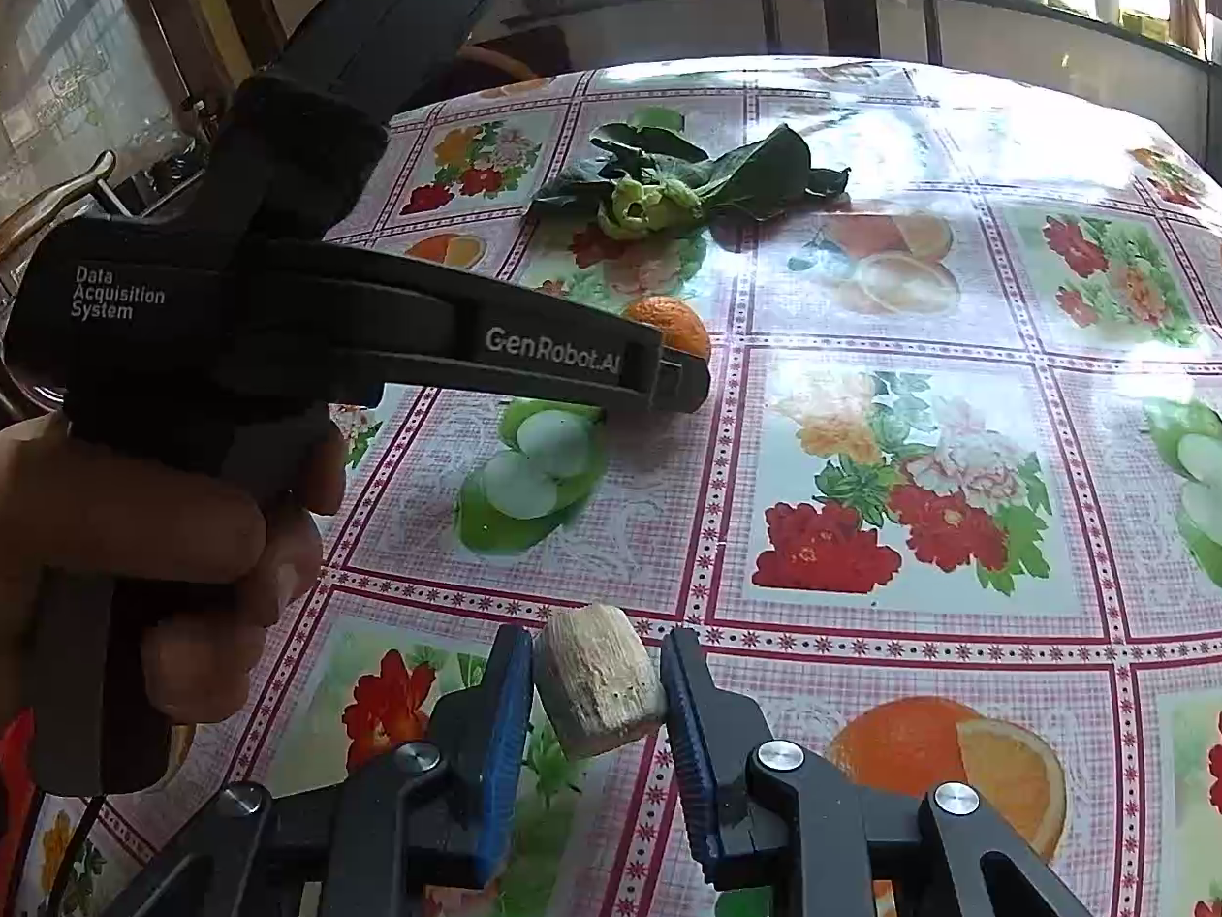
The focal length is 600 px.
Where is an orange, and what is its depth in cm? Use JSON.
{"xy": [681, 328], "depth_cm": 19.5}
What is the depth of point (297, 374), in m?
0.08
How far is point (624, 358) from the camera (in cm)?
11.9
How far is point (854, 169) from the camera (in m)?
0.27
